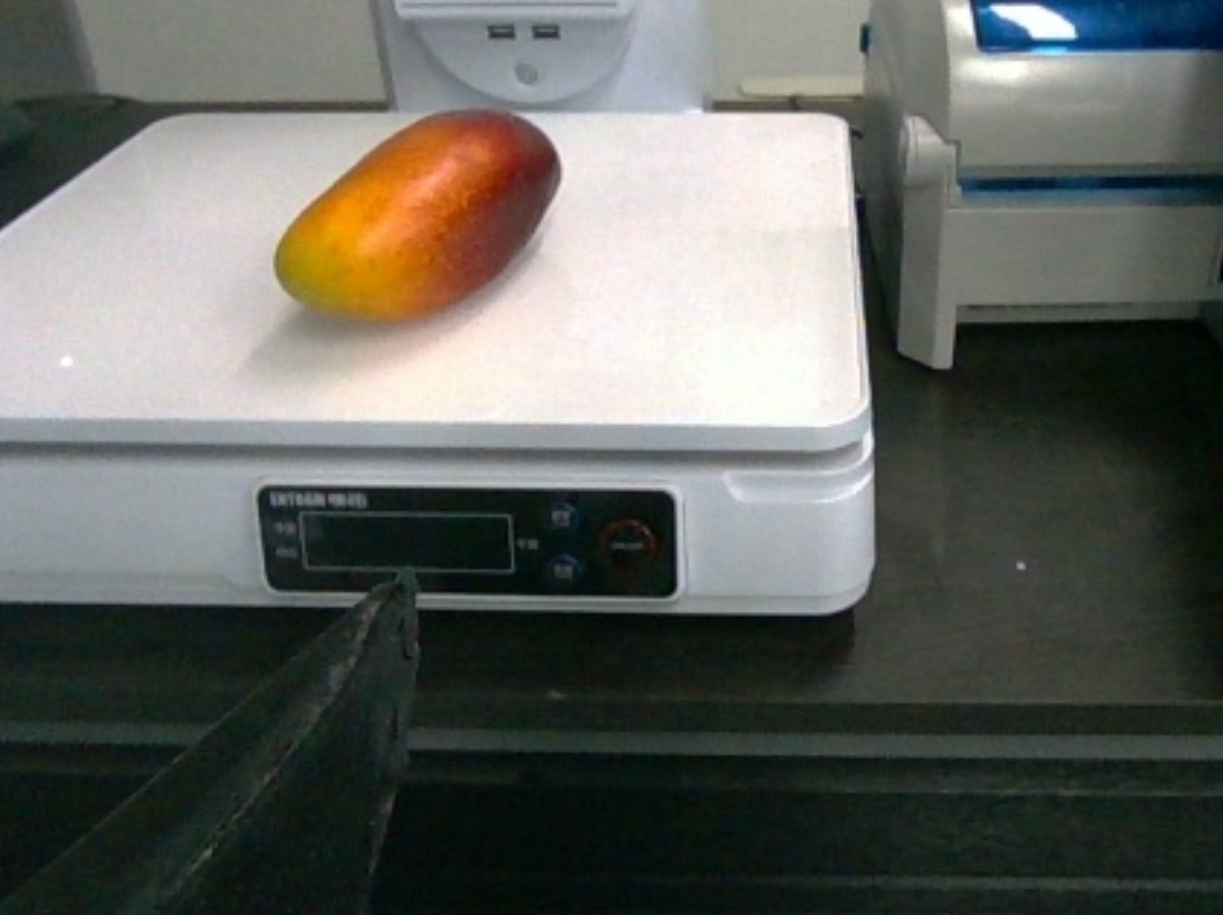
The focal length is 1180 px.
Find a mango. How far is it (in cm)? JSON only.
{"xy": [416, 216], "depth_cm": 38.9}
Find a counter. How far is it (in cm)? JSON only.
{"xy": [1134, 527], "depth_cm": 45.4}
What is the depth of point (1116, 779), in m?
0.39
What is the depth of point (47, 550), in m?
0.38
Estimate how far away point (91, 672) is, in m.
0.39
